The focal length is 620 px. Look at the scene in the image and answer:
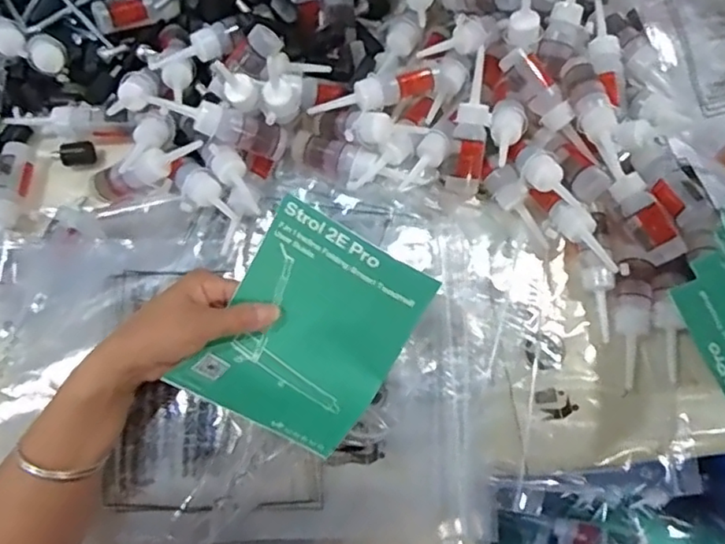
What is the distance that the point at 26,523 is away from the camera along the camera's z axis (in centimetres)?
42.9

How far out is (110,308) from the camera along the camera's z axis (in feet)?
1.638

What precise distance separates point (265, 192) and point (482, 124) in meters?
0.181

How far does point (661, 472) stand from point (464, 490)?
0.145 metres

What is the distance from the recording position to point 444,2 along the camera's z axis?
0.544 metres

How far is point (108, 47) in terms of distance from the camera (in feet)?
1.752

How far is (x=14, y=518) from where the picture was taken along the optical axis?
0.425 m

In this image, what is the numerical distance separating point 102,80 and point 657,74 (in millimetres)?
454

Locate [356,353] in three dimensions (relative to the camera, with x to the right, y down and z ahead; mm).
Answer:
(-4, 58, 438)

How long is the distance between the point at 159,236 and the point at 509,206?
28.3 cm

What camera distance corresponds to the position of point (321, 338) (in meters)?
0.443

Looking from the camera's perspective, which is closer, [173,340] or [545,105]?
[173,340]

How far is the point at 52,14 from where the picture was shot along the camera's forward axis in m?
0.536

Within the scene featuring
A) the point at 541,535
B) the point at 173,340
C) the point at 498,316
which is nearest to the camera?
the point at 173,340

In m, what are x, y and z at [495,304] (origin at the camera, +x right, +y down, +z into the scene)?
(0.103, 0.025, 0.481)

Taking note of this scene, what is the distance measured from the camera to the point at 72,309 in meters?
0.496

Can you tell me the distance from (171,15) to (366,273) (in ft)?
1.011

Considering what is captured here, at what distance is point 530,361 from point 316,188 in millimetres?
220

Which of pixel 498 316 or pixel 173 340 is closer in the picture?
pixel 173 340

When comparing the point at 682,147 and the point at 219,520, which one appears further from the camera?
the point at 682,147

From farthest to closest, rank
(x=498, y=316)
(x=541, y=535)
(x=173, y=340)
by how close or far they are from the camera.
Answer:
(x=541, y=535) → (x=498, y=316) → (x=173, y=340)

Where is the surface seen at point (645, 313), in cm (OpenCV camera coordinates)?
(21.3, 3.1, 46.5)

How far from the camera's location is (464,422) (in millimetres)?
466
